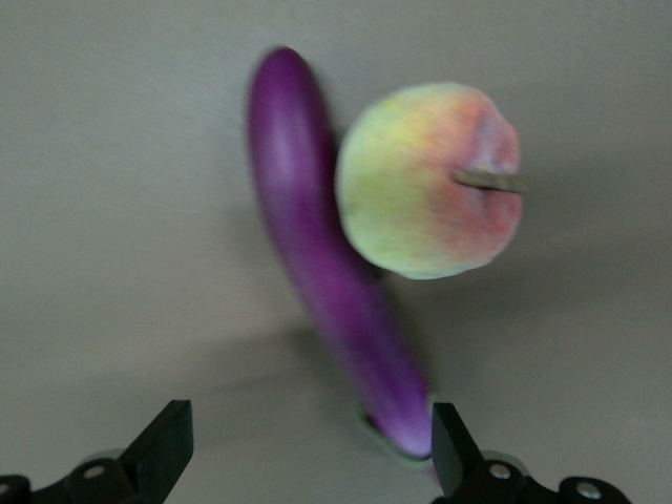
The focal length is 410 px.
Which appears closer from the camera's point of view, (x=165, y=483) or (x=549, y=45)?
(x=165, y=483)

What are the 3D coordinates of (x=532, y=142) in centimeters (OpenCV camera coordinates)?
(9.7, -5.8, 20.4)

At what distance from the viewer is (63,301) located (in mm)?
225

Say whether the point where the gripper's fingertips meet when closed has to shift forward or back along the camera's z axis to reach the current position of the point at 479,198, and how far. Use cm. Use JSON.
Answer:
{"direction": "back", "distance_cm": 1.8}

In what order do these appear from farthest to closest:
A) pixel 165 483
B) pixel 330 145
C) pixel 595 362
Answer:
pixel 595 362
pixel 330 145
pixel 165 483

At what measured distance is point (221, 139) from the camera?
0.20m

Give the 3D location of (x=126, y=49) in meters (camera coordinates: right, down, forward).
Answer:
(-0.102, -0.099, 0.192)

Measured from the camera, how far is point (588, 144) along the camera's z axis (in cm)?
20.4

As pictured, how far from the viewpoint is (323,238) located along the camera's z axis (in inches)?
7.16

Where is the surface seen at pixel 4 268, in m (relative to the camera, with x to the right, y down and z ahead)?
(-0.182, 0.006, 0.220)

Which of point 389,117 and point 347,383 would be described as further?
point 347,383

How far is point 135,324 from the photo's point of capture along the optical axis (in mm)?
229

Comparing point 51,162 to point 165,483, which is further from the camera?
point 51,162

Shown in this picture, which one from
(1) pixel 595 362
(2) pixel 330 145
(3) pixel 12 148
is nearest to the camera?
(2) pixel 330 145

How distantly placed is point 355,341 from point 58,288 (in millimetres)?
167

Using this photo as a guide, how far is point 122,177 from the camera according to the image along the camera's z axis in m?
0.21

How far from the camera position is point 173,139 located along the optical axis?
203 mm

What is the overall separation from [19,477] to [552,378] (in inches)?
9.79

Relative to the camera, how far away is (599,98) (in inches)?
7.79

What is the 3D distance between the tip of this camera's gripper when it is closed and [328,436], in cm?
9.8

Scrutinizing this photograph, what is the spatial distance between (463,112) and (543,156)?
90 mm

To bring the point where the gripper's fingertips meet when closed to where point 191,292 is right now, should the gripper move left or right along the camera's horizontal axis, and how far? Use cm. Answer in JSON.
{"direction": "left", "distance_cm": 7.1}

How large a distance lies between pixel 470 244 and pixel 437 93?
55 mm

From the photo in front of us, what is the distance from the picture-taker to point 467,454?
0.12 meters

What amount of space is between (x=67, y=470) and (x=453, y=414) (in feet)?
0.82

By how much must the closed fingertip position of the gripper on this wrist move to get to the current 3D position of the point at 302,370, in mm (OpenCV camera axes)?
(-11, 4, 73)

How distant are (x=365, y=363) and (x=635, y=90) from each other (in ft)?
0.62
